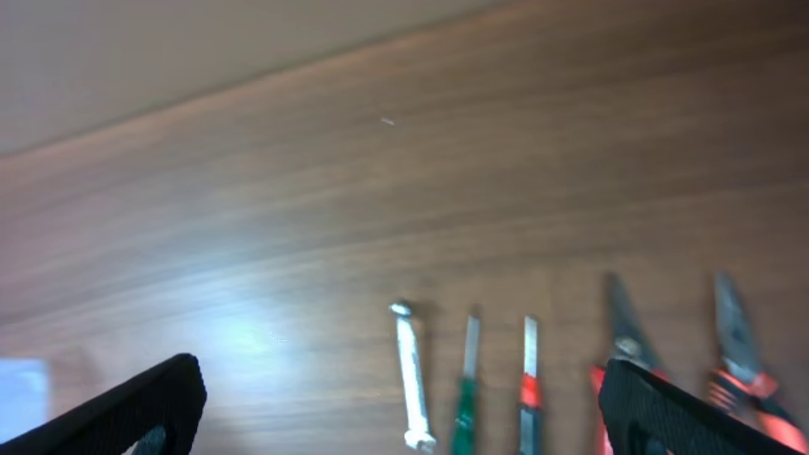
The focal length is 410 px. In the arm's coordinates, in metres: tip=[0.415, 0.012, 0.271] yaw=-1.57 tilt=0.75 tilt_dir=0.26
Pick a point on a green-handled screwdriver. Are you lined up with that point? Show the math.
Green-handled screwdriver: pixel (464, 418)
Going straight down, the gripper lands at: (477, 356)
Gap right in the image ≈ -0.013 m
Gap up in the image ≈ -0.051 m
Image right, in the arm's axes = (cos(yaw), sin(yaw)) = (cos(-1.57), sin(-1.57)) = (0.001, -1.000)
Image up, in the arm's axes = (-sin(yaw), cos(yaw)) = (1.000, 0.001)
Move = gap right × image right + gap up × image up = -0.013 × (0.001, -1.000) + (-0.051) × (1.000, 0.001) = (-0.051, 0.013) m
New position = tip + move = (0.415, 0.012) + (-0.051, 0.013) = (0.364, 0.025) m
Length of the move = √((-0.051)² + 0.013²) = 0.053 m
Lined up (within 0.02 m)? 0.053 ≥ 0.02, so no
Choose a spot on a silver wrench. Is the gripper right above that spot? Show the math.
Silver wrench: pixel (408, 351)
Going straight down, the gripper lands at: (477, 356)
Gap right in the image ≈ -0.061 m
Gap up in the image ≈ 0.003 m
Image right, in the arm's axes = (cos(yaw), sin(yaw)) = (cos(-1.57), sin(-1.57)) = (0.001, -1.000)
Image up, in the arm's axes = (-sin(yaw), cos(yaw)) = (1.000, 0.001)
Move = gap right × image right + gap up × image up = -0.061 × (0.001, -1.000) + 0.003 × (1.000, 0.001) = (0.003, 0.061) m
New position = tip + move = (0.415, 0.012) + (0.003, 0.061) = (0.418, 0.073) m
Length of the move = √(0.003² + 0.061²) = 0.061 m
Lined up (within 0.02 m)? 0.061 ≥ 0.02, so no
